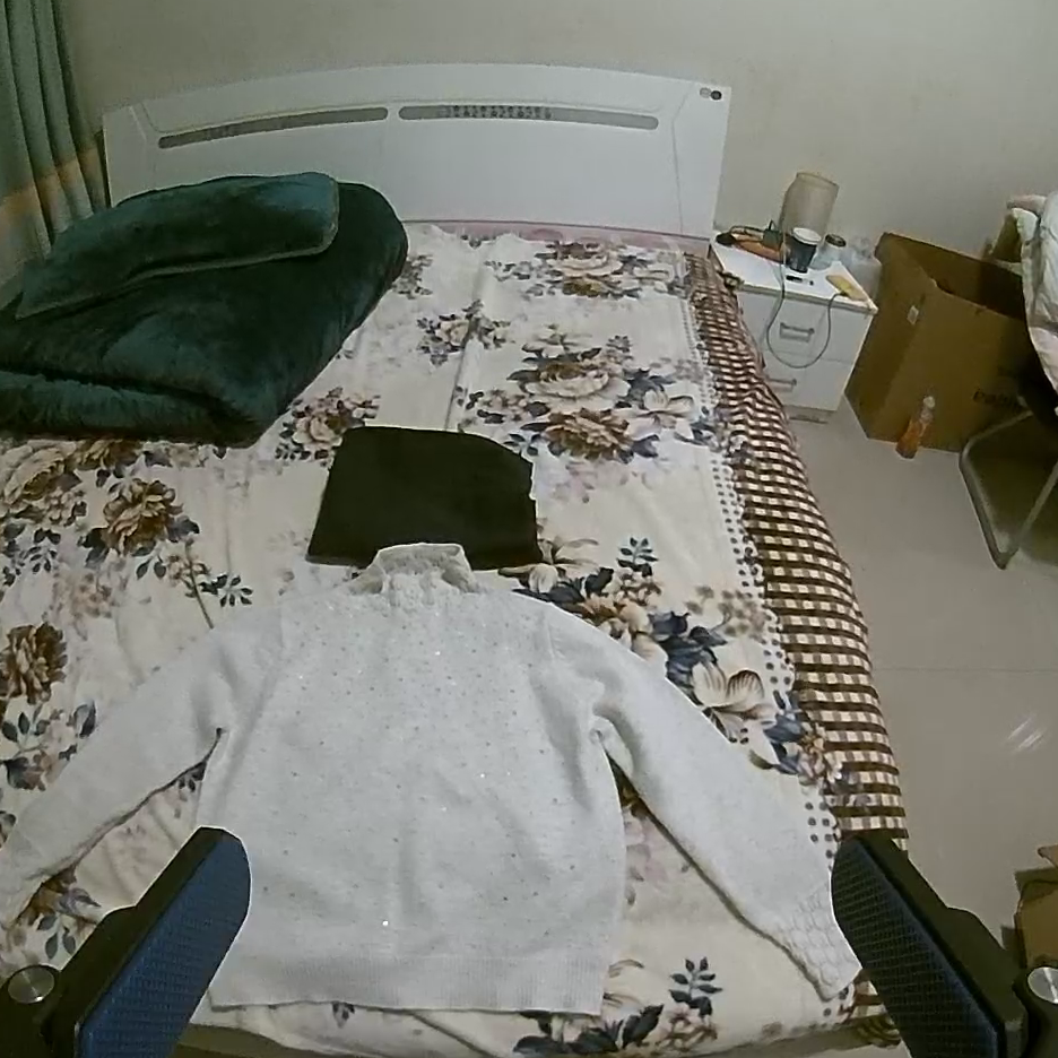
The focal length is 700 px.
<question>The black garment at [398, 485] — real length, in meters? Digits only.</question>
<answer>0.293</answer>
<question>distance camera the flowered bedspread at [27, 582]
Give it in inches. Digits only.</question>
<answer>32.8</answer>
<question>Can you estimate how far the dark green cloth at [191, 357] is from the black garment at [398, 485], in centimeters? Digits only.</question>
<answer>43.9</answer>
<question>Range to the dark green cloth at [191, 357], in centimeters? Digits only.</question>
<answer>96.3</answer>
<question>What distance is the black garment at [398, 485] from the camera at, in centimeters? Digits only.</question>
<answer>94.5</answer>
